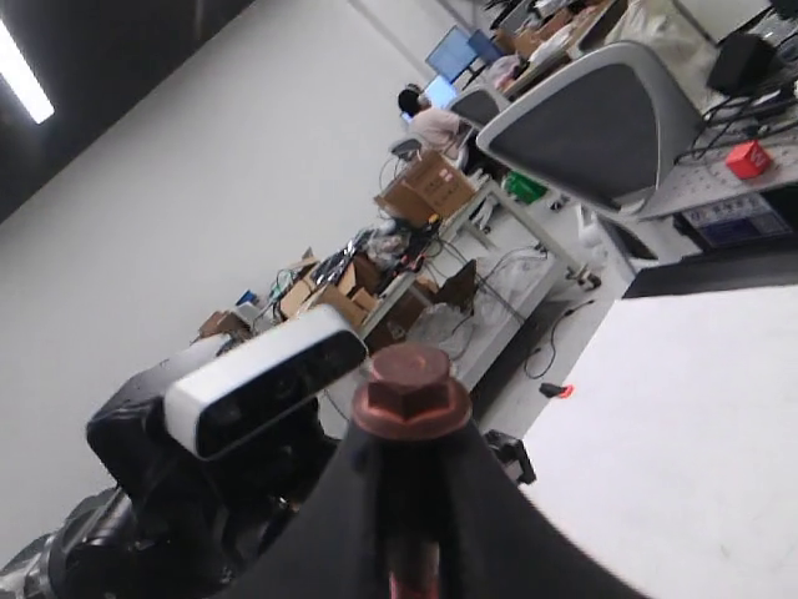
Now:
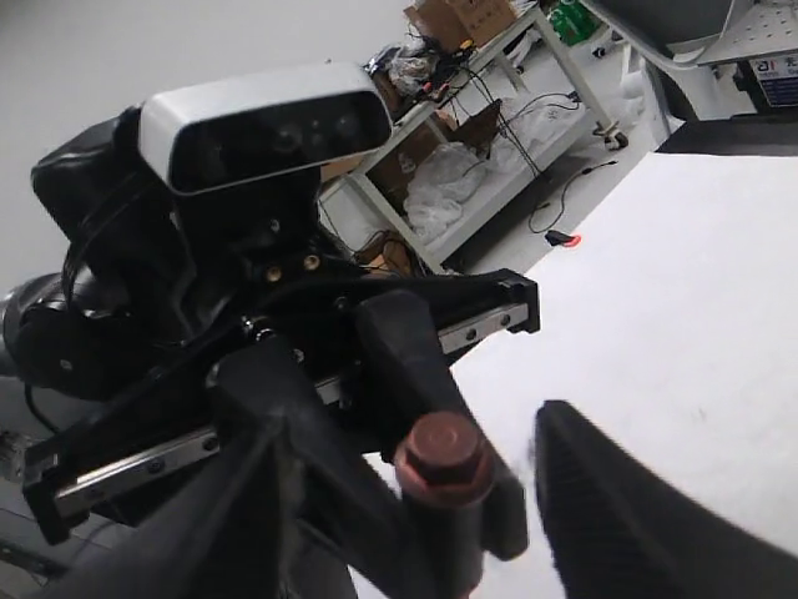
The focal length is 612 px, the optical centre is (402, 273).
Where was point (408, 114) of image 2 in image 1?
[390, 286]
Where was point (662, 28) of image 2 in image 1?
[604, 185]
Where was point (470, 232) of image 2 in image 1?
[469, 389]
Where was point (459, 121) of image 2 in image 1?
[439, 284]
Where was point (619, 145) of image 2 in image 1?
[593, 285]
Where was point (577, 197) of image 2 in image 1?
[565, 340]
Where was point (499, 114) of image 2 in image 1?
[475, 273]
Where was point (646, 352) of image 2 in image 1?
[658, 495]
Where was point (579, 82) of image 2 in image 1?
[542, 236]
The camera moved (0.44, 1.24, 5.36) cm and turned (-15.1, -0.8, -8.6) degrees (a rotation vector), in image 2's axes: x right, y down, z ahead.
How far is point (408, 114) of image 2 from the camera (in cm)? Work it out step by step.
Match in image 1: (390, 286)
Lens distortion: small
With the camera's turn undone = (390, 286) rotated by (15.1, 0.8, 8.6) degrees = (409, 121)
Parallax in y = 121 − 114 = 7 px, too small to triangulate
Depth by eye ≈ 229.4 cm
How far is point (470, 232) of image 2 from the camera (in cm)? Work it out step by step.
Match in image 1: (469, 389)
Lens distortion: small
With the camera's turn undone = (469, 389) rotated by (15.1, 0.8, 8.6) degrees = (471, 236)
Parallax in y = 236 − 232 = 4 px, too small to triangulate
Depth by eye ≈ 240.7 cm
